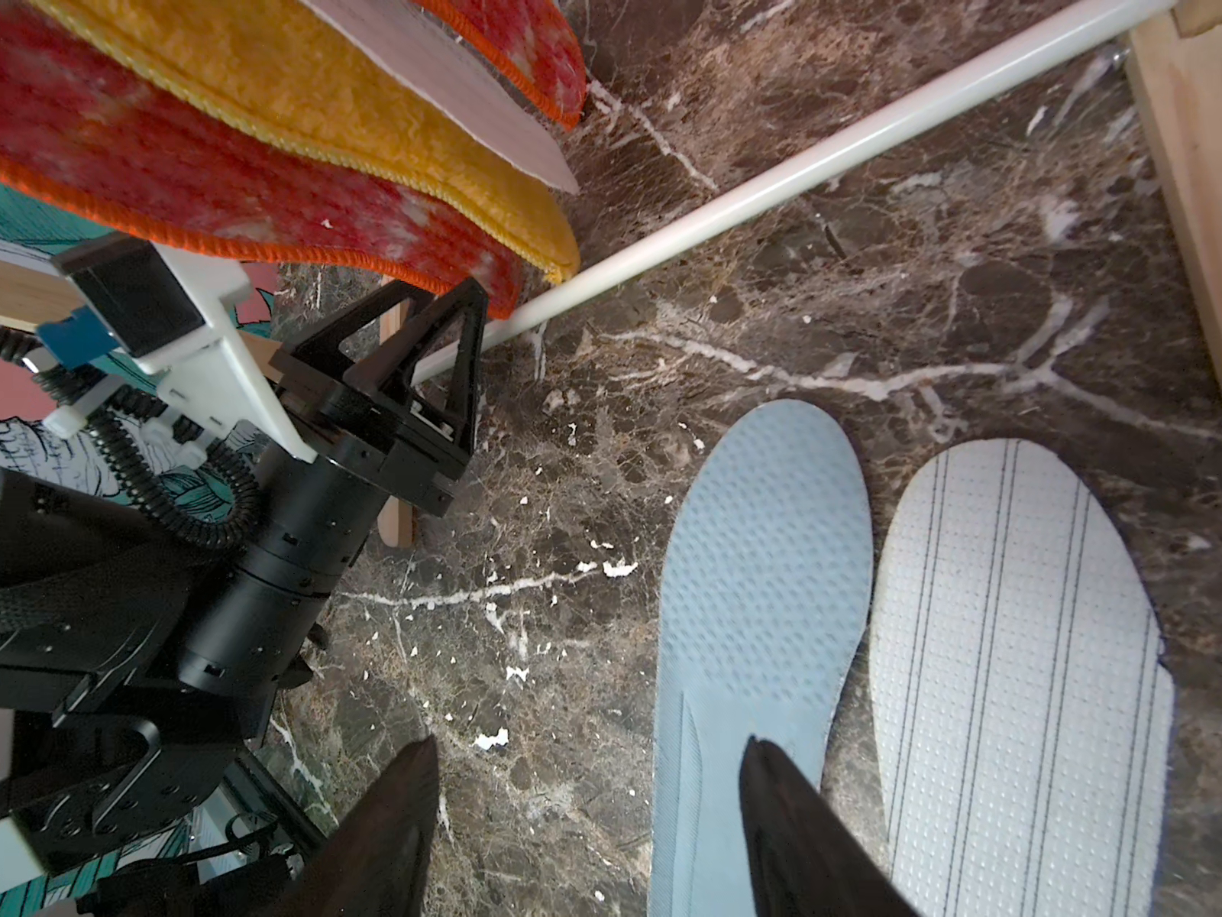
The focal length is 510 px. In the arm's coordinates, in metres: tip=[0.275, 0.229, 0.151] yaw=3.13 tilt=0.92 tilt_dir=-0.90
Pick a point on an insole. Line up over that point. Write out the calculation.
Insole: pixel (766, 575)
Spot straight below the gripper: (811, 674)
Error right in the image ≈ -0.015 m
Error up in the image ≈ 0.035 m
Image right, in the arm's axes = (cos(yaw), sin(yaw)) = (cos(3.13), sin(3.13)) = (-1.000, 0.012)
Image up, in the arm's axes = (-sin(yaw), cos(yaw)) = (-0.012, -1.000)
Move = error right × image right + error up × image up = -0.015 × (-1.000, 0.012) + 0.035 × (-0.012, -1.000) = (0.015, -0.035) m
Target = tip + move = (0.275, 0.229) + (0.015, -0.035) = (0.290, 0.194) m
Distance to move = √(0.015² + (-0.035)²) = 0.038 m
Lined up already (within 0.02 m)? 0.038 ≥ 0.02, so no
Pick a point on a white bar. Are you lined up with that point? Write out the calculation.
White bar: pixel (1076, 30)
Spot straight below the gripper: (811, 674)
Error right in the image ≈ 0.097 m
Error up in the image ≈ 0.183 m
Image right, in the arm's axes = (cos(yaw), sin(yaw)) = (cos(3.13), sin(3.13)) = (-1.000, 0.012)
Image up, in the arm's axes = (-sin(yaw), cos(yaw)) = (-0.012, -1.000)
Move = error right × image right + error up × image up = 0.097 × (-1.000, 0.012) + 0.183 × (-0.012, -1.000) = (-0.099, -0.182) m
Target = tip + move = (0.275, 0.229) + (-0.099, -0.182) = (0.176, 0.047) m
Distance to move = √((-0.099)² + (-0.182)²) = 0.207 m
Lined up (within 0.02 m)? 0.207 ≥ 0.02, so no
